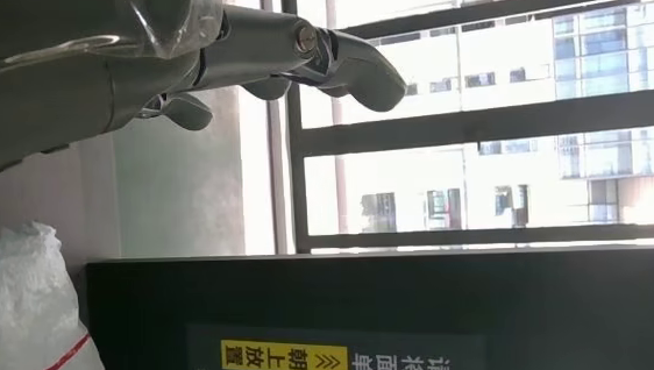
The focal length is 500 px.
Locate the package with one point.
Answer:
[13,333]

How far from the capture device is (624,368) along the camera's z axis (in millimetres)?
264

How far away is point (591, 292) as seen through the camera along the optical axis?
0.887 ft

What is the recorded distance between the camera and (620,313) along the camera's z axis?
267 mm

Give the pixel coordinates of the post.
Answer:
(478, 368)

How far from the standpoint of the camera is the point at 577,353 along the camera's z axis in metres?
0.269
